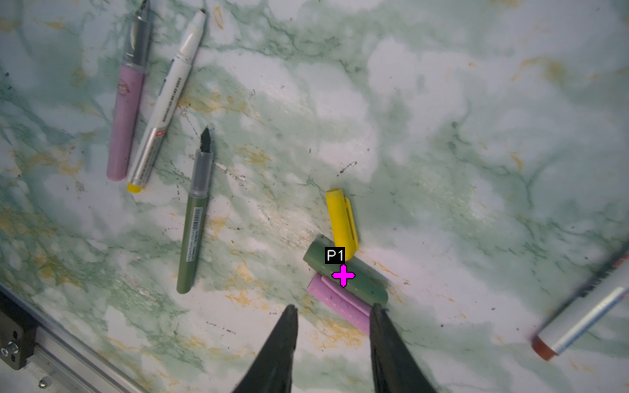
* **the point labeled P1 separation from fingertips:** 4.4 centimeters
